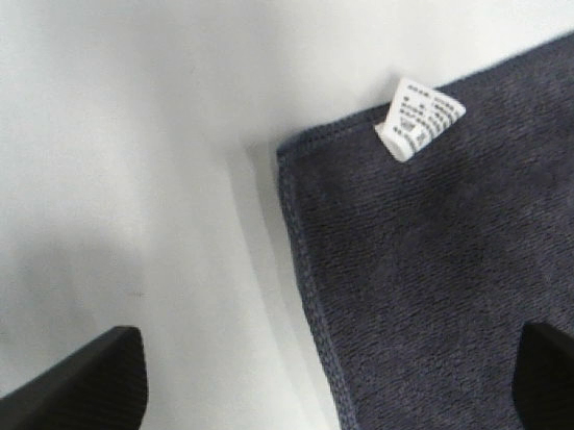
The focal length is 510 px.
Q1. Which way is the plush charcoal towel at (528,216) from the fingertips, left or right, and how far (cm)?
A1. right 6.9 centimetres

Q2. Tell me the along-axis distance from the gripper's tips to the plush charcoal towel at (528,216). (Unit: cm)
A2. approximately 6.5 centimetres

